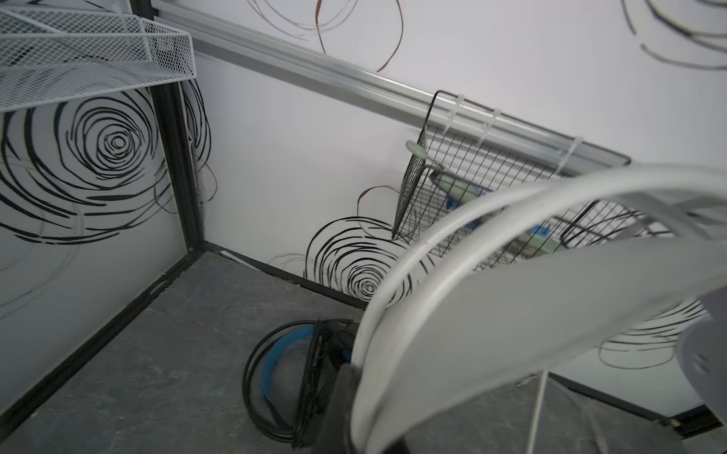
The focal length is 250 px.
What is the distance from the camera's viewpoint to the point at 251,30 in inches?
14.04

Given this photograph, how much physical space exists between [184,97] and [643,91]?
697 millimetres

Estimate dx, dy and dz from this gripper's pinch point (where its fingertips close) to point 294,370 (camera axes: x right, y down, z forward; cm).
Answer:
(-11.8, 18.2, 35.7)

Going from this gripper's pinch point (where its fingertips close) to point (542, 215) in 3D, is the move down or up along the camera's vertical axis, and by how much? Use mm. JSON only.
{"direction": "up", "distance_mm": 54}

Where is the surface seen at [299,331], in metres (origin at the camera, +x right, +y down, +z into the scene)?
(-0.111, 0.170, 0.456)

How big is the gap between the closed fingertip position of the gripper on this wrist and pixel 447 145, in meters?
0.341

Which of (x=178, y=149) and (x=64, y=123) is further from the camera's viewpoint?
(x=178, y=149)

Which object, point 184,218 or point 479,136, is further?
point 184,218

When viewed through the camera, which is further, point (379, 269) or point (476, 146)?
point (379, 269)

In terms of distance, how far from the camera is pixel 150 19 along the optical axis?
1.181ft

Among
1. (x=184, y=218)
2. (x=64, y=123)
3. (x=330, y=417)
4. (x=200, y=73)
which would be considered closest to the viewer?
(x=330, y=417)

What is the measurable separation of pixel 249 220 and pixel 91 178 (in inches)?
10.16

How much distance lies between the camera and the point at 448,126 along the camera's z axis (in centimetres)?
34.4

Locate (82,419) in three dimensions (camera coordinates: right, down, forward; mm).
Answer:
(-373, 235, 338)

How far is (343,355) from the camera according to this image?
1.432 ft

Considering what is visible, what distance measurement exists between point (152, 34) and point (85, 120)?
0.494 feet

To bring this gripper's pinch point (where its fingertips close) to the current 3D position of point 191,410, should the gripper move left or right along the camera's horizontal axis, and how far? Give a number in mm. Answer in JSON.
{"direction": "left", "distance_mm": 249}

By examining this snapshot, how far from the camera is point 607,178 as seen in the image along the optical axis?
0.197 feet

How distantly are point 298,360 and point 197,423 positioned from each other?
0.162 meters

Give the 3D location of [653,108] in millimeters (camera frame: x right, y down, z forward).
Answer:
(364, -142, 314)

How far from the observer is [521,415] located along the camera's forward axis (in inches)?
19.21

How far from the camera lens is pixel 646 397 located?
56.9 centimetres

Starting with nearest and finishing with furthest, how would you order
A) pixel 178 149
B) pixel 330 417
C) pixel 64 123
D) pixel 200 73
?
pixel 330 417 < pixel 64 123 < pixel 200 73 < pixel 178 149

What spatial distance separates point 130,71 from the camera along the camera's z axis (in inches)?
12.09

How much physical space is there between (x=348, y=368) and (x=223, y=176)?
564 millimetres

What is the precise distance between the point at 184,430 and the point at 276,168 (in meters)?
0.414

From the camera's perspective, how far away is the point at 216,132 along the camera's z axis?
497 mm
